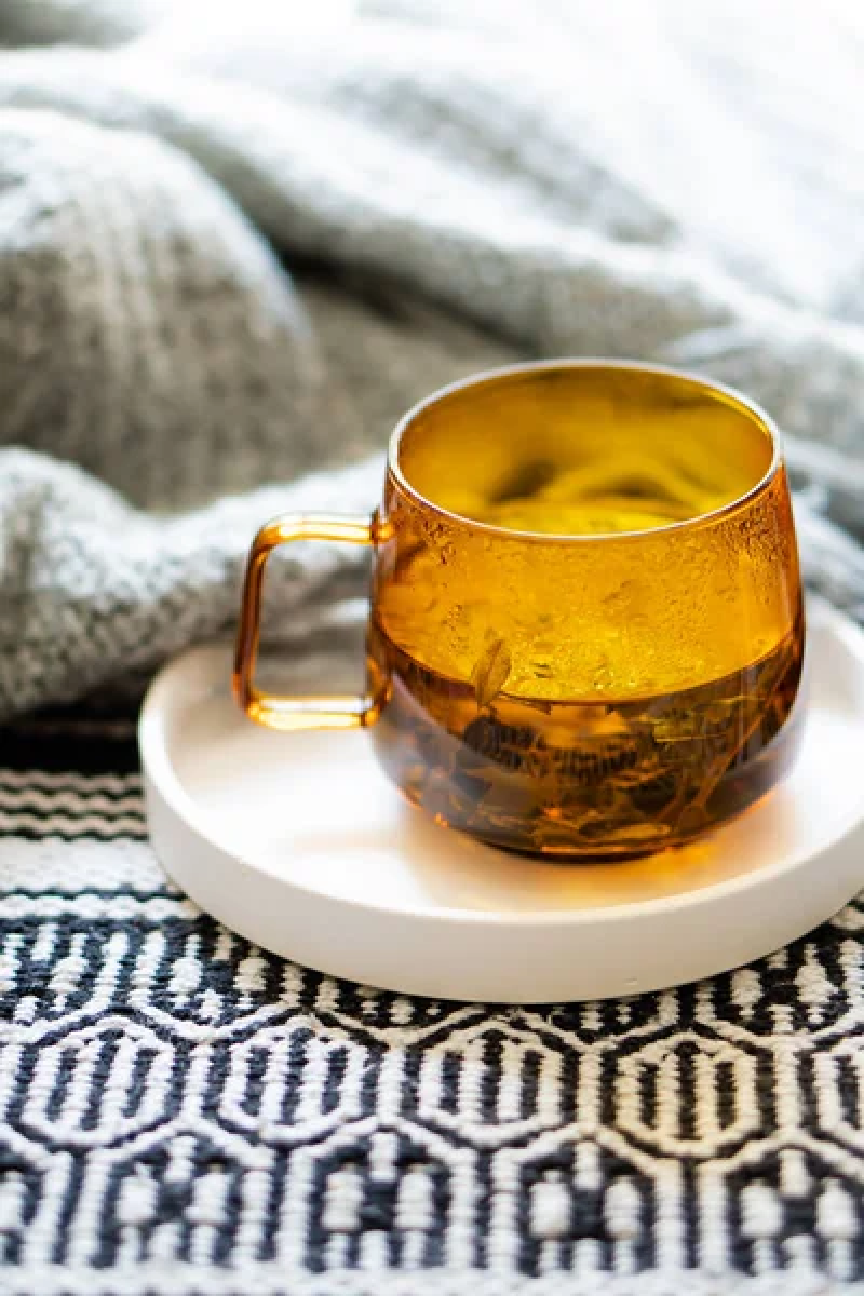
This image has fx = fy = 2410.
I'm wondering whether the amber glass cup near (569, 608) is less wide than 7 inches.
Yes
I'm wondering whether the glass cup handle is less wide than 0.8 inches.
No
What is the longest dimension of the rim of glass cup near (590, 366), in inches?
3.3
